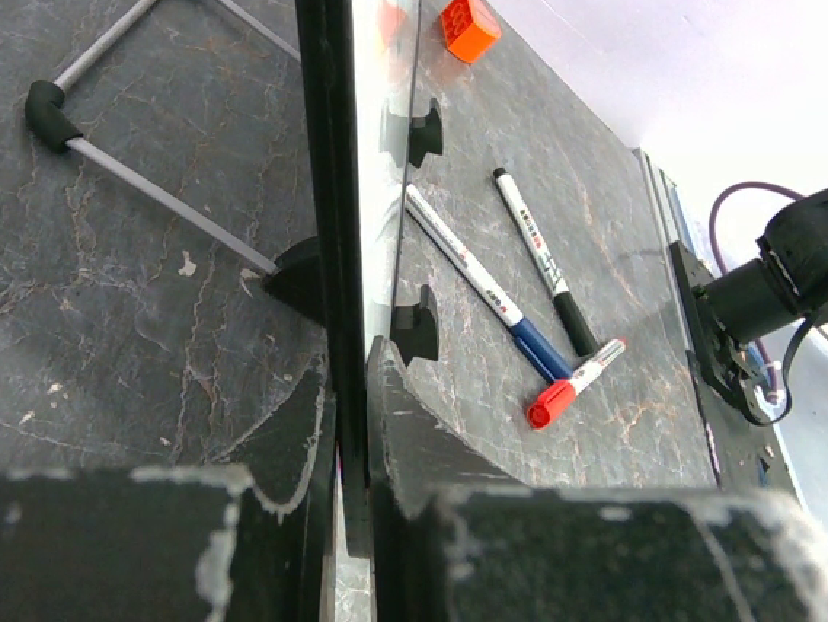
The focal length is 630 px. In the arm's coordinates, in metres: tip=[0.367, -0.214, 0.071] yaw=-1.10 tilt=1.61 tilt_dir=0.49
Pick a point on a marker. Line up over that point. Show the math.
Marker: pixel (585, 344)
Spot straight below the gripper: (229, 456)
Gap right in the picture ≈ 0.220 m
Gap up in the picture ≈ 0.136 m
Picture right, in the arm's axes = (cos(yaw), sin(yaw)) = (cos(-1.10), sin(-1.10)) = (0.454, -0.891)
Picture up, in the arm's axes = (-sin(yaw), cos(yaw)) = (0.891, 0.454)
Move = gap right × picture right + gap up × picture up = 0.220 × (0.454, -0.891) + 0.136 × (0.891, 0.454) = (0.221, -0.134) m
Goal = tip + move = (0.367, -0.214) + (0.221, -0.134) = (0.588, -0.348) m
Distance to move = √(0.221² + (-0.134)²) = 0.258 m
Already lined up (within 0.02 m)? 0.258 ≥ 0.02, so no
